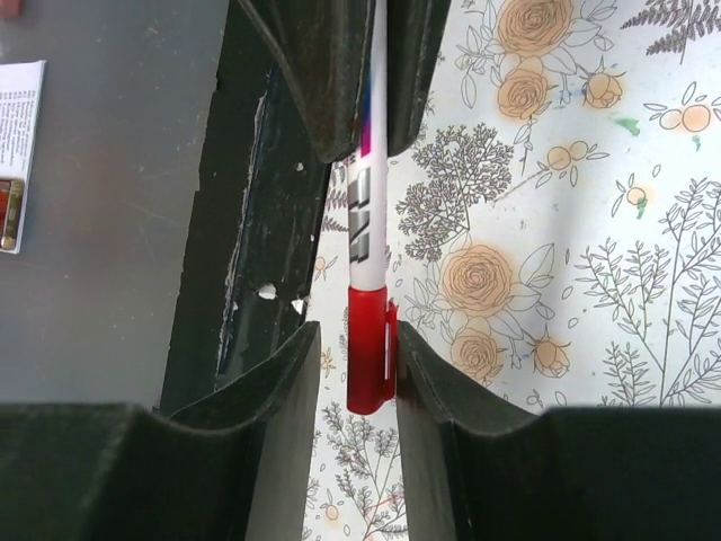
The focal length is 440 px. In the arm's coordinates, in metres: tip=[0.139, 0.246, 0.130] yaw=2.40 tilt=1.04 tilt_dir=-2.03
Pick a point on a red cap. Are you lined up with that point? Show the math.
Red cap: pixel (372, 315)
Spot straight below the gripper: (448, 328)
Error right in the picture ≈ 0.016 m, after correcting for the viewing angle (in raw pixels, the point is left of the landing spot)
Error up in the picture ≈ 0.005 m
Picture right, in the arm's axes = (cos(yaw), sin(yaw)) = (cos(2.40), sin(2.40)) = (-0.737, 0.675)
Picture up, in the arm's axes = (-sin(yaw), cos(yaw)) = (-0.675, -0.737)
Move = error right × picture right + error up × picture up = 0.016 × (-0.737, 0.675) + 0.005 × (-0.675, -0.737) = (-0.015, 0.007) m
Goal = tip + move = (0.139, 0.246) + (-0.015, 0.007) = (0.124, 0.253) m
Length of the move = √((-0.015)² + 0.007²) = 0.017 m
Lined up (within 0.02 m)? 0.017 < 0.02, so yes
